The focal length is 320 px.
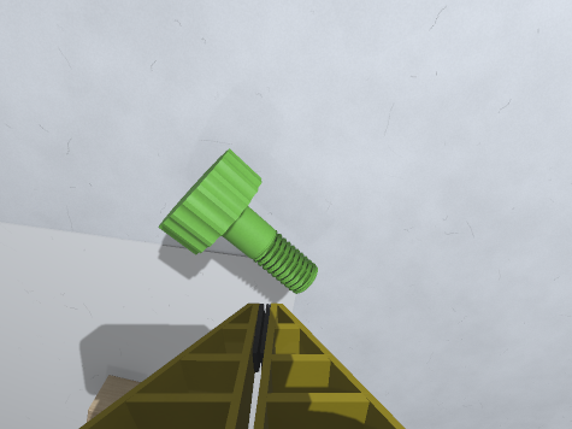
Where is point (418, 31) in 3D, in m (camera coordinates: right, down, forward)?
(0.057, -0.077, 0.140)

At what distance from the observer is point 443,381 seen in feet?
0.80

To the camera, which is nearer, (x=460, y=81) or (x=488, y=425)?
(x=460, y=81)

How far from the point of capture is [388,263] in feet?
0.64

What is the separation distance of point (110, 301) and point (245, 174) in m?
0.14

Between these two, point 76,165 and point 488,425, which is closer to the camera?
point 76,165

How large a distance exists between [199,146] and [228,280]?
85 millimetres

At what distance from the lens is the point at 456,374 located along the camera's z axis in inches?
9.43

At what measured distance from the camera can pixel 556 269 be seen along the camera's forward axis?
7.43 inches

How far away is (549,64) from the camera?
14.0 cm

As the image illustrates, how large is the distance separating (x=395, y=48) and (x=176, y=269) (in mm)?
169

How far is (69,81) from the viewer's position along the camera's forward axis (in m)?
0.16

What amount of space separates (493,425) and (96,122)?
1.252ft

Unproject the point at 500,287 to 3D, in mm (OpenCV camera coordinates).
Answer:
(140, 48, 198)

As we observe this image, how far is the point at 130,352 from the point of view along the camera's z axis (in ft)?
0.80

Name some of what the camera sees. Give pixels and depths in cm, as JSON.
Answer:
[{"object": "bolt", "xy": [246, 233], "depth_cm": 15.3}]

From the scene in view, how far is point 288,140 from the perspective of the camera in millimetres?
165
